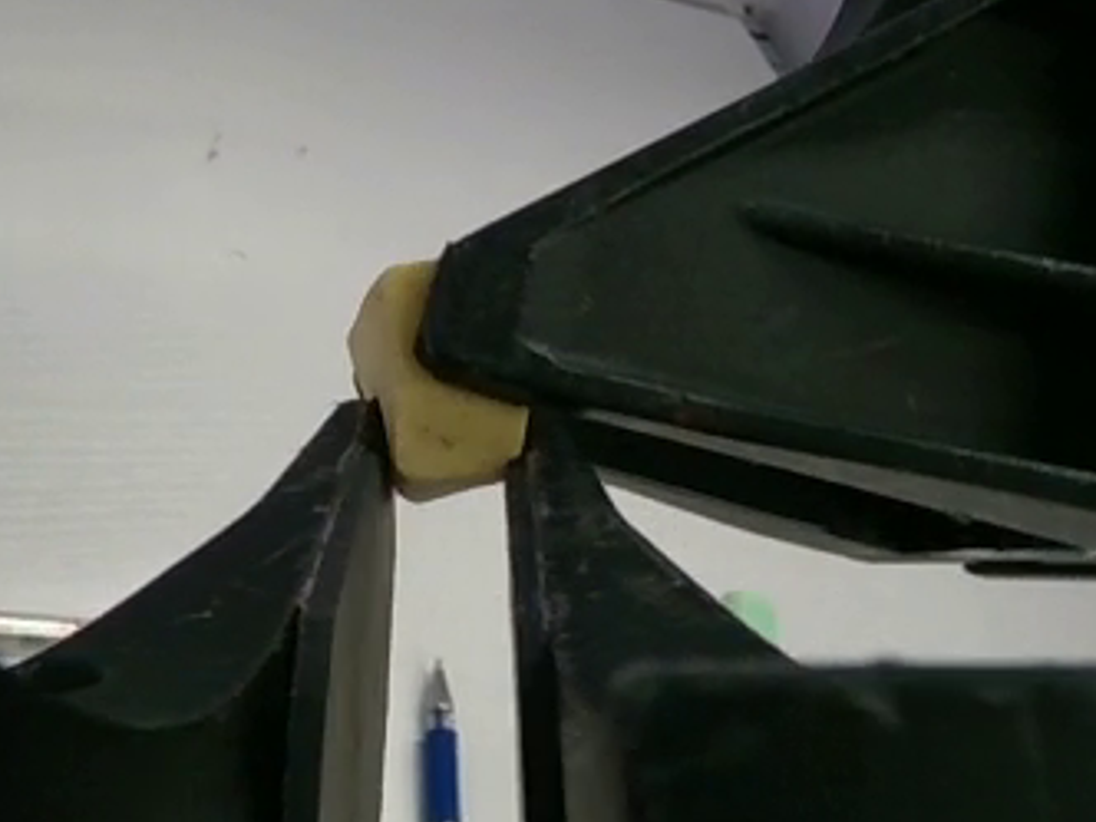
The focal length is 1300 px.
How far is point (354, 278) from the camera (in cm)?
51.9
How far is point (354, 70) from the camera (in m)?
0.611
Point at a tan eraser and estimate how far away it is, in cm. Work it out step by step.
Position in the image: (453, 437)
Edge pixels: (389, 272), (476, 483)
Size in the image = √((476 - 389)² + (483 - 272)²) = 228 px
Physical size ≈ 2.3 cm
Depth = focal length · physical size / size in the image = 1300 · 2.3 / 228 = 13.1 cm
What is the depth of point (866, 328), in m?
0.134
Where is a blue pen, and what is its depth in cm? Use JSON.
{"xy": [440, 737], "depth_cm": 39.7}
